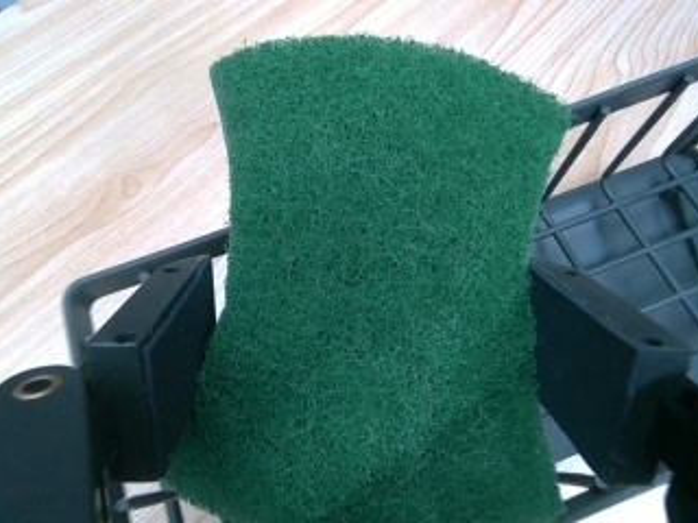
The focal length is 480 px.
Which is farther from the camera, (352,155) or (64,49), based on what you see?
(64,49)

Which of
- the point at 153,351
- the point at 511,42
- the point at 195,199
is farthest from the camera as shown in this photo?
the point at 511,42

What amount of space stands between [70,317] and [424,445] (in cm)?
7.7

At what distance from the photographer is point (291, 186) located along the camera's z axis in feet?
0.276

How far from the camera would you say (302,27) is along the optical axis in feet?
0.948

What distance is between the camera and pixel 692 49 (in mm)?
275

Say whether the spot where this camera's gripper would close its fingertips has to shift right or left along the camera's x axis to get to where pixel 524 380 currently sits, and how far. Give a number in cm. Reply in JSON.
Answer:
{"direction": "right", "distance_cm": 2.9}

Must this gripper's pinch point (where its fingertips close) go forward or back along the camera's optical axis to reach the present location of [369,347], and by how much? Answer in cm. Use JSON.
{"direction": "back", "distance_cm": 3.2}

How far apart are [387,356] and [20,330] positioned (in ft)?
0.704

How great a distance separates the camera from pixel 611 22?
11.19 inches

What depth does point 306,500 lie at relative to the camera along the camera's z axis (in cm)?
8.0

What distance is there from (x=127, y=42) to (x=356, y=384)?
296 mm

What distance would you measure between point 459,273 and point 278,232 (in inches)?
1.29

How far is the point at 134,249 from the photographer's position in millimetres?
234

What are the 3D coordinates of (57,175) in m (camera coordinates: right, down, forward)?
(-0.161, -0.048, 0.251)

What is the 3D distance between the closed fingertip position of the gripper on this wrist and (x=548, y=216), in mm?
110

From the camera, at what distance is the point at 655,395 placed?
2.76 inches

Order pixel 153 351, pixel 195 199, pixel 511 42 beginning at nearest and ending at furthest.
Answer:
pixel 153 351 < pixel 195 199 < pixel 511 42

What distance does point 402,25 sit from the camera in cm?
28.8

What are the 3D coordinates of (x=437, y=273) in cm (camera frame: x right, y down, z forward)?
(1.5, 0.2, 8.4)

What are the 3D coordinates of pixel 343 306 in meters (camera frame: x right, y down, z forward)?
(-0.001, 0.008, 0.082)

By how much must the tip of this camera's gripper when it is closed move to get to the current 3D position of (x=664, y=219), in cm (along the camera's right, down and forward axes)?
(12.3, -2.4, 8.2)

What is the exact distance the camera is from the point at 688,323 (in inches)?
7.18

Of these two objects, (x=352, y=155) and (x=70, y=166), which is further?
(x=70, y=166)

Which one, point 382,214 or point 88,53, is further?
point 88,53

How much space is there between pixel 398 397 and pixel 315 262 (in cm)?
2.7

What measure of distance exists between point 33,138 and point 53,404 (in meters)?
0.264
